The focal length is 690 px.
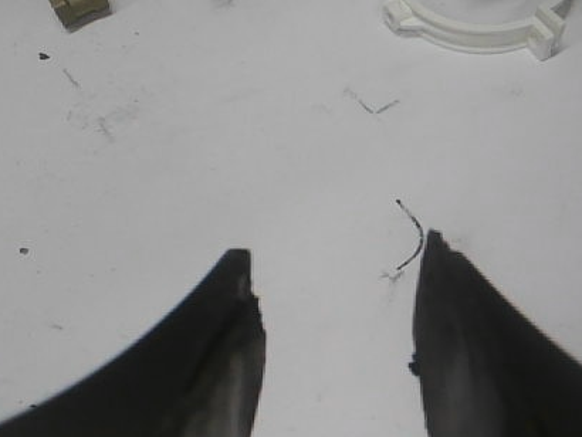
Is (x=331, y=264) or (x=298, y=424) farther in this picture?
(x=331, y=264)

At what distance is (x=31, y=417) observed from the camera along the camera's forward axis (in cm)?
7.4

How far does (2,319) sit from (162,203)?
0.315 feet

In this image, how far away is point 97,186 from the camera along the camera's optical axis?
40.6 cm

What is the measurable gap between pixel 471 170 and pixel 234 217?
0.133 metres

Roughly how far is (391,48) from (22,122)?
0.231 meters

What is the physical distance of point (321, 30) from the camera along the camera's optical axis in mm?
445

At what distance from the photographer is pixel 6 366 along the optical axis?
36.0cm

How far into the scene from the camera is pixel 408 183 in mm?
381

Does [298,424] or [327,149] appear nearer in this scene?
[298,424]

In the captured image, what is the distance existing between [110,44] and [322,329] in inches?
9.62

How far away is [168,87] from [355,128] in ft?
0.403

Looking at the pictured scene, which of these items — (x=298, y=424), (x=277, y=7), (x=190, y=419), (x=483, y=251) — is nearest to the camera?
(x=190, y=419)

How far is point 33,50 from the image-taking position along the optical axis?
0.466m

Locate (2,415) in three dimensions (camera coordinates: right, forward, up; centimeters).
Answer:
(-13.2, 34.8, -8.9)

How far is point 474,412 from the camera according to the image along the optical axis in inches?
3.54

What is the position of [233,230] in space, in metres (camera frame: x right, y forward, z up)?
(-0.031, 0.381, -0.006)

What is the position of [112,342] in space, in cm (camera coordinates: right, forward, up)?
(-8.6, 35.9, -6.0)

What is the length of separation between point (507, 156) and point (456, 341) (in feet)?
0.987

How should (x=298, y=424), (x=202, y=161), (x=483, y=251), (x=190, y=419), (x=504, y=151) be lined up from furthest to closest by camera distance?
(x=202, y=161)
(x=504, y=151)
(x=483, y=251)
(x=298, y=424)
(x=190, y=419)

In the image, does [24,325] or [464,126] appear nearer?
[24,325]

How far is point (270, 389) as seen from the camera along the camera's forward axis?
0.336 meters

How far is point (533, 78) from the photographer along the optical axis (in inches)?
15.90
